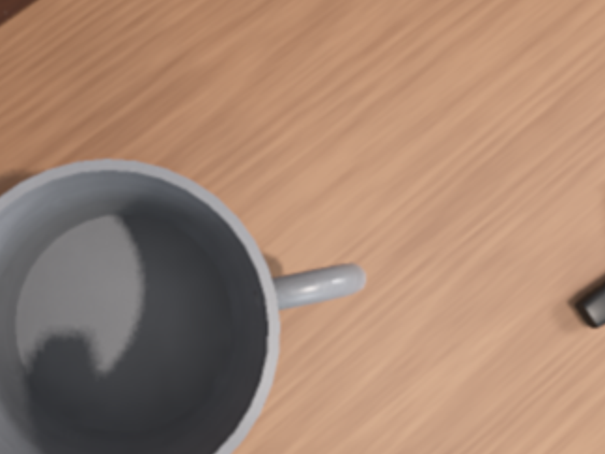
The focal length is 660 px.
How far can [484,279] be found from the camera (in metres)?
0.292

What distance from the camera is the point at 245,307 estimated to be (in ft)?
0.722

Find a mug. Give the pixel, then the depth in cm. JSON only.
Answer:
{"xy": [112, 331], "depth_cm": 25.1}

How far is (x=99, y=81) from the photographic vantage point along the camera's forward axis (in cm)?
26.6

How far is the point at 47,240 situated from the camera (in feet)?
0.784
